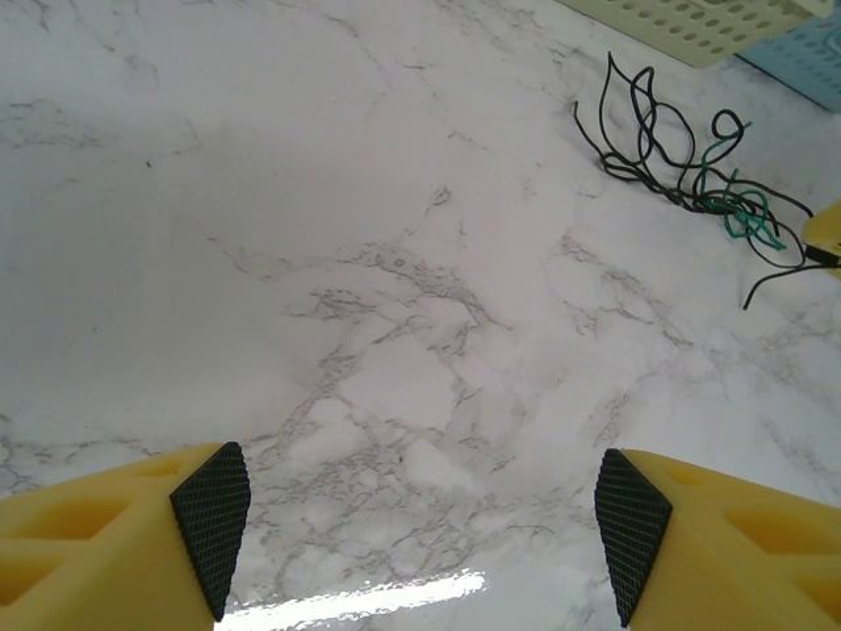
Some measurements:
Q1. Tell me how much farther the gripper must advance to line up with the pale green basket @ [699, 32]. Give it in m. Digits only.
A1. 0.325

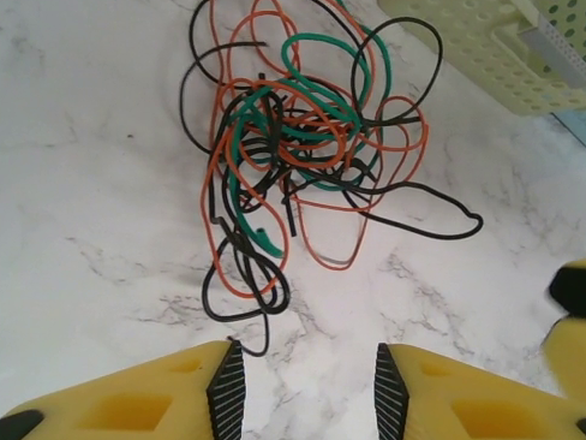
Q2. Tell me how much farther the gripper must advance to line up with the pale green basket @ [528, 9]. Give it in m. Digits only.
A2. 0.223

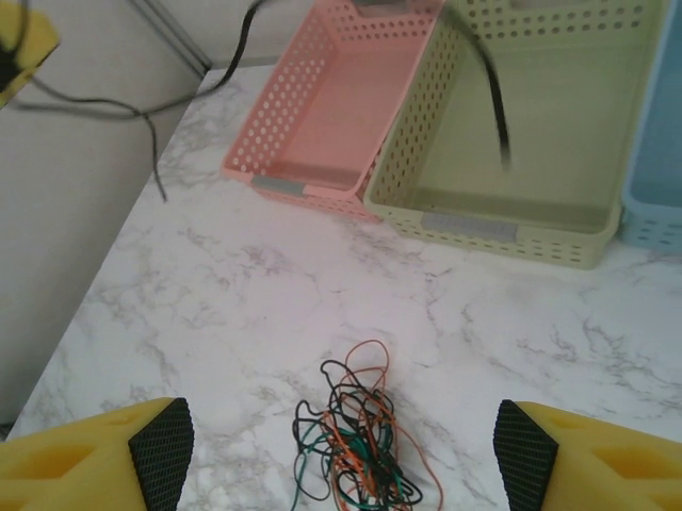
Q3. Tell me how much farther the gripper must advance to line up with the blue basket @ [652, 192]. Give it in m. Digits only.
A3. 0.290

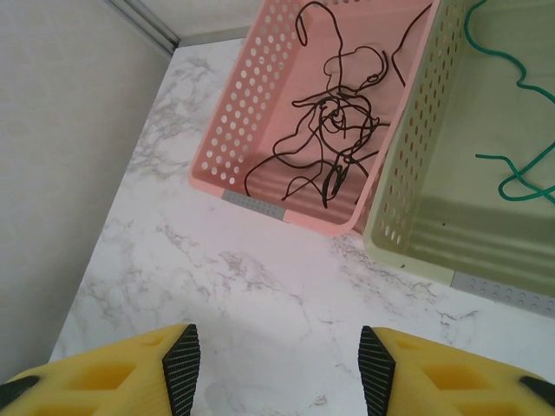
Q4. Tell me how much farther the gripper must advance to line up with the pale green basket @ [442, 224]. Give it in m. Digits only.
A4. 0.199

